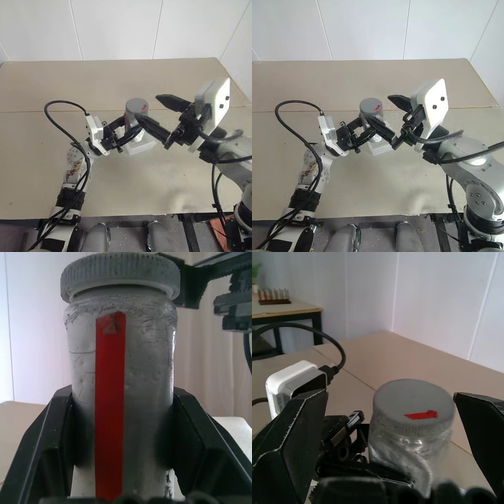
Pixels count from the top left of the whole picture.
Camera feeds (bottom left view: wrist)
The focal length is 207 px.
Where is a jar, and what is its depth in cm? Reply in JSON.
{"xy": [119, 383], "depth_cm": 6.6}
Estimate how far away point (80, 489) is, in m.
0.08
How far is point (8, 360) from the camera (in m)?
0.82
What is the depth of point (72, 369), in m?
0.07
